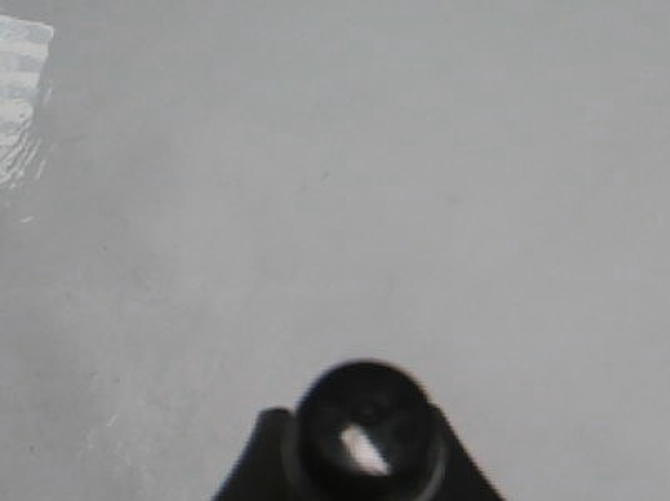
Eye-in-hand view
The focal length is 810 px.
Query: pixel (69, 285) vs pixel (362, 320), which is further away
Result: pixel (69, 285)
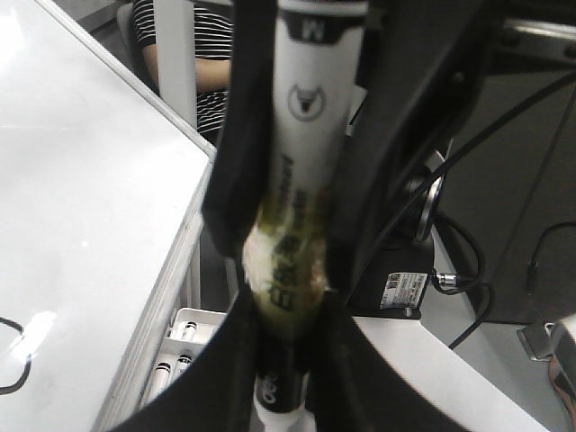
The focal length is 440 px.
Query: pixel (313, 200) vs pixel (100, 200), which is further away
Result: pixel (100, 200)
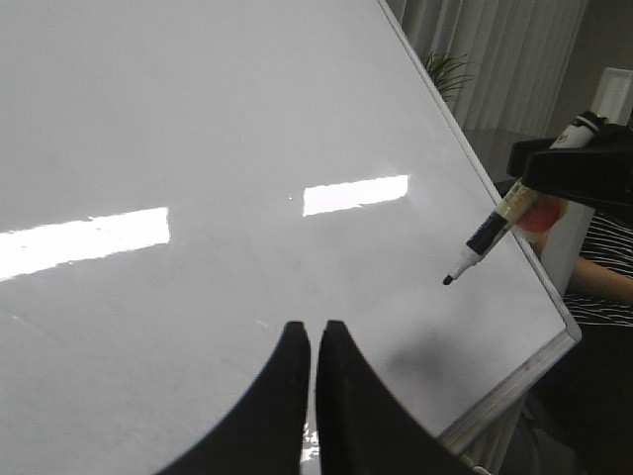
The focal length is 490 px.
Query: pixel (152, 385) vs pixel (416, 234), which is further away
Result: pixel (416, 234)
